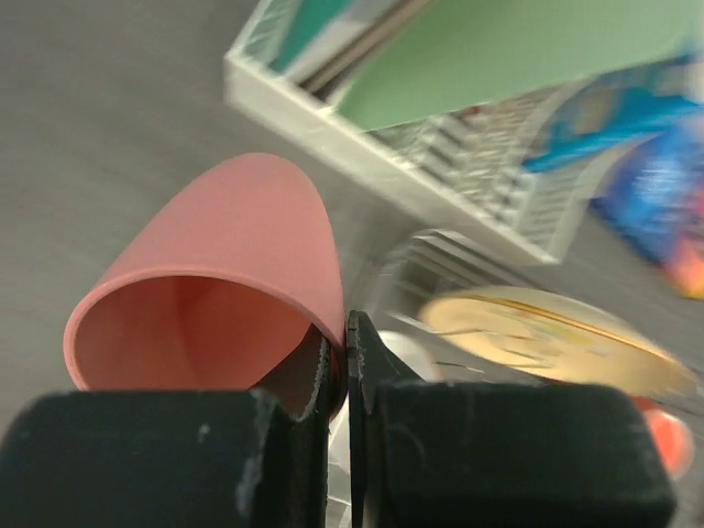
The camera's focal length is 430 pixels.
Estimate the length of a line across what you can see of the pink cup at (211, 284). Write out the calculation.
True size ≈ 8.5 cm
Endpoints: (63, 352), (332, 231)
Size in the image = √((332 - 63)² + (352 - 231)²) = 295 px
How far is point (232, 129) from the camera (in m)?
0.389
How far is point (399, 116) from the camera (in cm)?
31.4
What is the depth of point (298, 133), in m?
0.392
